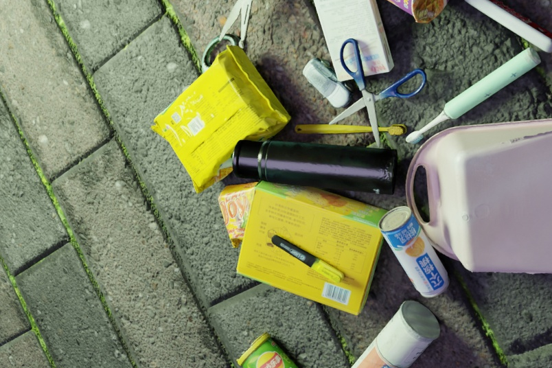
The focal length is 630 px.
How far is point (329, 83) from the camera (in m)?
0.954
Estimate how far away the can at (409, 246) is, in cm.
91.8
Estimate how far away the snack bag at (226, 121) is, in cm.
103.9
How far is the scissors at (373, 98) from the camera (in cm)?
92.3
